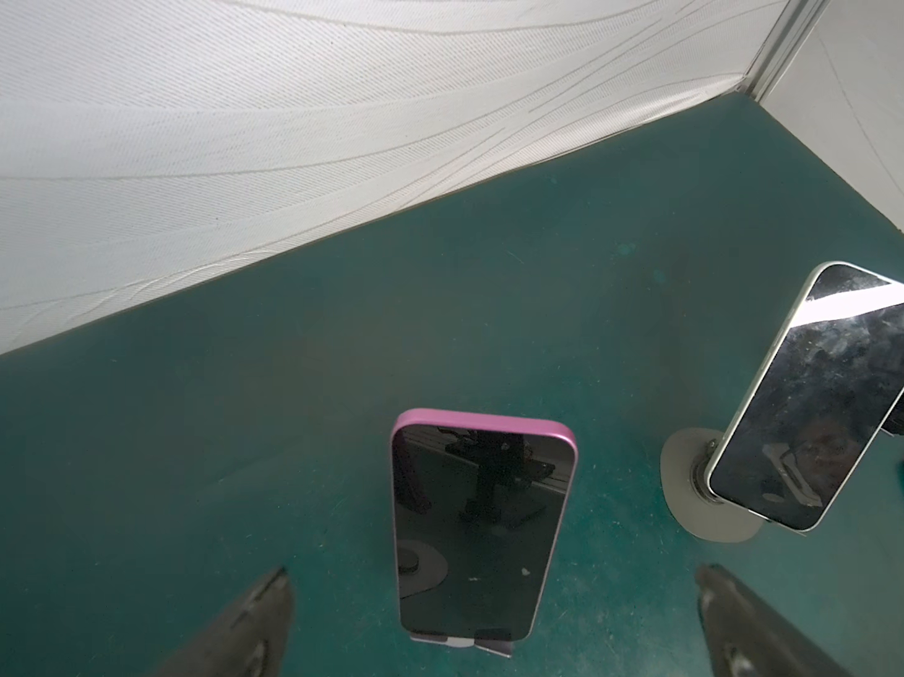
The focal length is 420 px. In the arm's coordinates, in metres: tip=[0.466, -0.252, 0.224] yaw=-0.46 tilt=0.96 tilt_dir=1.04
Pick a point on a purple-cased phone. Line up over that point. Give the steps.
Purple-cased phone: pixel (482, 472)
Where the gripper would land: (472, 594)
Gap right in the image ≈ 0.001 m
Gap up in the image ≈ 0.039 m
Image right, in the arm's axes = (cos(yaw), sin(yaw)) = (cos(-0.46), sin(-0.46)) = (0.896, -0.444)
Image up, in the arm's axes = (-sin(yaw), cos(yaw)) = (0.444, 0.896)
Move = gap right * image right + gap up * image up = 0.001 * (0.896, -0.444) + 0.039 * (0.444, 0.896) = (0.018, 0.035) m
Goal = tip + move = (0.466, -0.252) + (0.018, 0.035) = (0.484, -0.217) m
Distance to move = sqrt(0.018^2 + 0.035^2) = 0.039 m
Already lined up (within 0.02 m)? 0.039 >= 0.02, so no
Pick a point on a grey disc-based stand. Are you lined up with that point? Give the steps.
Grey disc-based stand: pixel (713, 521)
Where the gripper would land: (472, 594)
Gap right in the image ≈ 0.185 m
Gap up in the image ≈ 0.045 m
Image right, in the arm's axes = (cos(yaw), sin(yaw)) = (cos(-0.46), sin(-0.46)) = (0.896, -0.444)
Image up, in the arm's axes = (-sin(yaw), cos(yaw)) = (0.444, 0.896)
Move = gap right * image right + gap up * image up = 0.185 * (0.896, -0.444) + 0.045 * (0.444, 0.896) = (0.186, -0.042) m
Goal = tip + move = (0.466, -0.252) + (0.186, -0.042) = (0.652, -0.294) m
Distance to move = sqrt(0.186^2 + (-0.042)^2) = 0.191 m
Lined up (within 0.02 m)? 0.191 >= 0.02, so no
